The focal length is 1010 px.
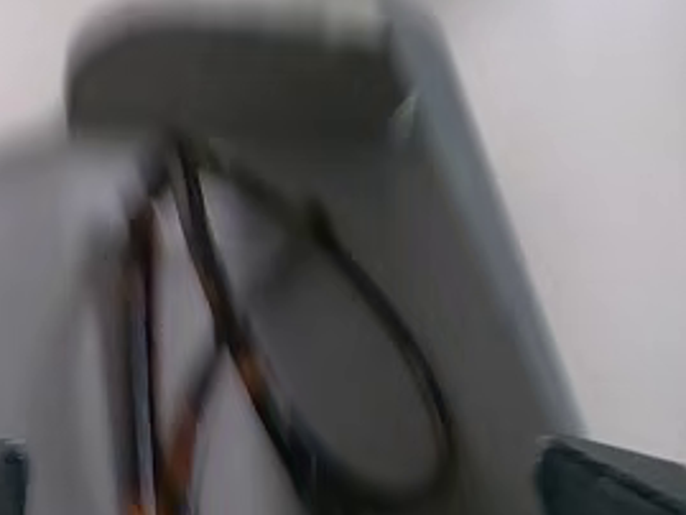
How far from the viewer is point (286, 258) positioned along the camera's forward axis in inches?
6.66

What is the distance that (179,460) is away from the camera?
0.147 meters

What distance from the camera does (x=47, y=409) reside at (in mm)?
146

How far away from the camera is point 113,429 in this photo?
5.80 inches

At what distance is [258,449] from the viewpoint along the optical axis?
15.1cm

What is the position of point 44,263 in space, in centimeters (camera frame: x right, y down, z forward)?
(-4.8, 0.1, 16.0)

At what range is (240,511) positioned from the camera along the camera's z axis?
5.69 inches

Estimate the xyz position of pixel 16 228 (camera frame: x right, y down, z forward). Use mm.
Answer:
(-54, -5, 163)

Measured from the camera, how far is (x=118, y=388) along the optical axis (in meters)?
0.151

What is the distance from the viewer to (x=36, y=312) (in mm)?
155

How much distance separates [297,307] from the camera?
16.5 cm
